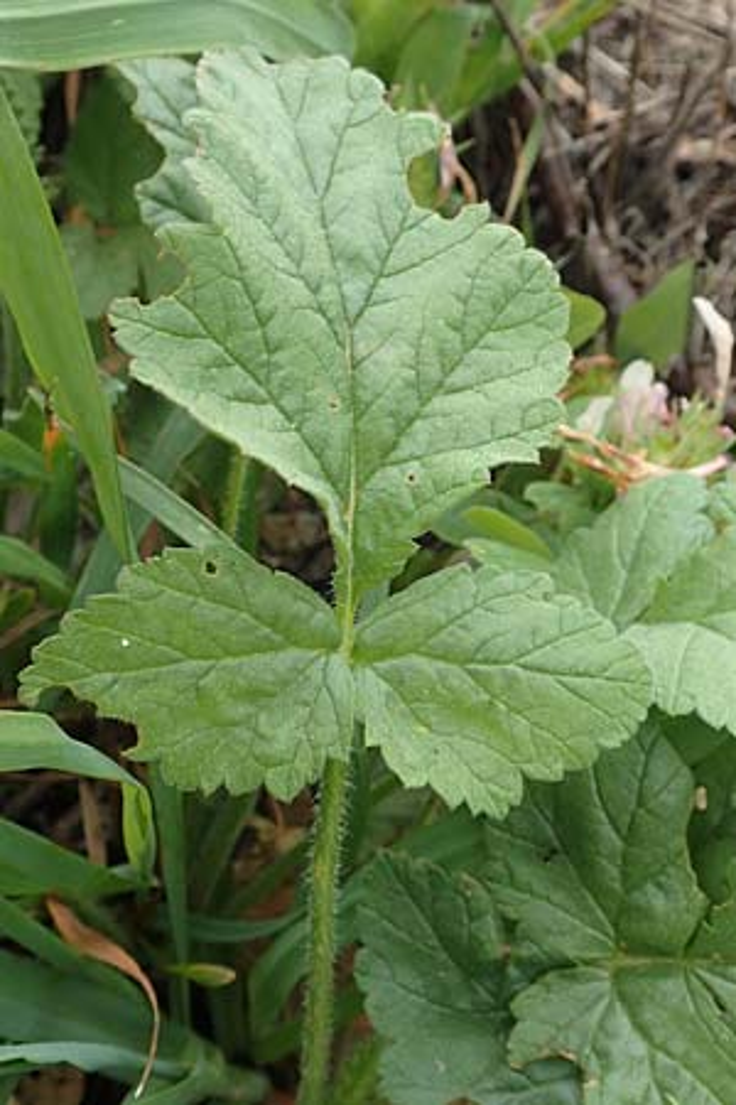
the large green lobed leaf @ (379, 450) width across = 11 centimetres
